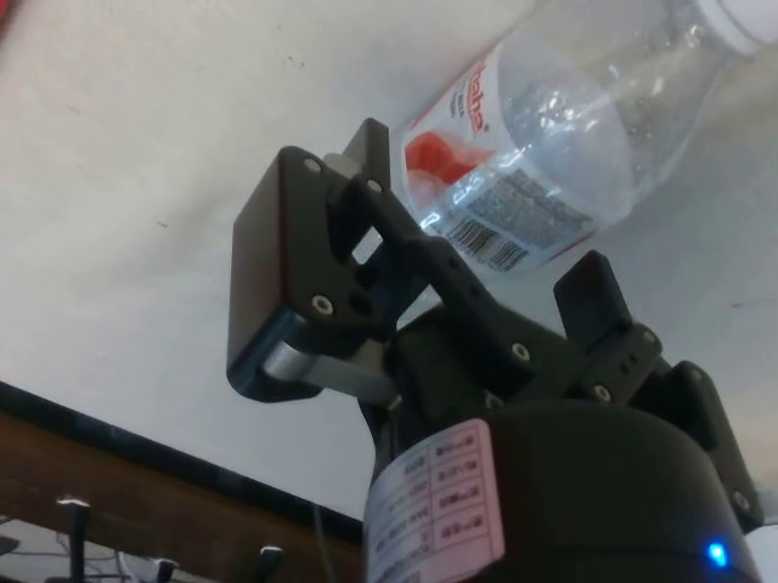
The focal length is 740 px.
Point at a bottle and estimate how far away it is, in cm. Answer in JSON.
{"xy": [571, 120], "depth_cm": 21.2}
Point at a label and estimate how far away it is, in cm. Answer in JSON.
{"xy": [481, 197], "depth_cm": 23.5}
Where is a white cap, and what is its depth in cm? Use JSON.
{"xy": [747, 23], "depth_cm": 18.8}
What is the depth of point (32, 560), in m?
1.416
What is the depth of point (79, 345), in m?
0.492
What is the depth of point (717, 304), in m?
0.363
